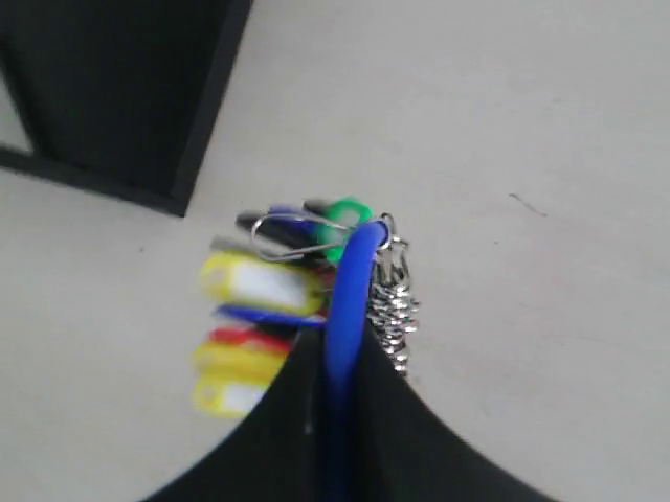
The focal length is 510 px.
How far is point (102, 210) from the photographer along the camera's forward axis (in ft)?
1.220

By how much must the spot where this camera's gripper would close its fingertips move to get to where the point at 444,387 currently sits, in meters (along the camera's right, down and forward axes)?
(0.063, 0.057, 0.170)

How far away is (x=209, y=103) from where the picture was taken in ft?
1.132

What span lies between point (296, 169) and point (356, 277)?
24.0 cm

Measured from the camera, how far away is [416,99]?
0.322m

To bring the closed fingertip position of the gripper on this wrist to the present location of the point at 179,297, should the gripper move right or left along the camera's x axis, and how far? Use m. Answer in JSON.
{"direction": "left", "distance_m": 0.102}

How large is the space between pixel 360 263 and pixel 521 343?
0.211 m

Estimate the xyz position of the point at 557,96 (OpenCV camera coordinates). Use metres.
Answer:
(0.129, -0.076, 0.300)

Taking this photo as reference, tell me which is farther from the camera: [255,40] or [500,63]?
[255,40]

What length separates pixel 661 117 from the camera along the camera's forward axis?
11.14 inches

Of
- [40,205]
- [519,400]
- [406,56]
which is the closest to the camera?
[519,400]

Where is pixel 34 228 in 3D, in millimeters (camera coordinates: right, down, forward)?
(-222, -1, 386)

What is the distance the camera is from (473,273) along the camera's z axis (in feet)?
0.970

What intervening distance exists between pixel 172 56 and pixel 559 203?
26.9 cm

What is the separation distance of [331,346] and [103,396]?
0.997ft

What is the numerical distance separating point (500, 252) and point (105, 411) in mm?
273

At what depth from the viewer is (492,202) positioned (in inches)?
11.78

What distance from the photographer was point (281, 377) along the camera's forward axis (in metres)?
0.093

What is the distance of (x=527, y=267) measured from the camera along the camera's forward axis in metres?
0.288

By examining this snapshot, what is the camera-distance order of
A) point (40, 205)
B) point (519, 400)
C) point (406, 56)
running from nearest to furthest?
point (519, 400) < point (406, 56) < point (40, 205)

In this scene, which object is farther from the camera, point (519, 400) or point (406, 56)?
point (406, 56)

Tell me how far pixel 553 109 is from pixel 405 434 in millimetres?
271

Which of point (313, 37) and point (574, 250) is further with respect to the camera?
point (313, 37)

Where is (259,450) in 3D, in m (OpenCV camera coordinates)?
(-0.010, 0.030, 0.071)

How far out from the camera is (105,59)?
1.226ft

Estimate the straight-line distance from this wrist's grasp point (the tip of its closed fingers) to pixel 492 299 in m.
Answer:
0.193

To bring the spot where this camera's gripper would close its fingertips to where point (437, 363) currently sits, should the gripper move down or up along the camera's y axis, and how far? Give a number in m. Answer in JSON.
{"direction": "down", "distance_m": 0.044}
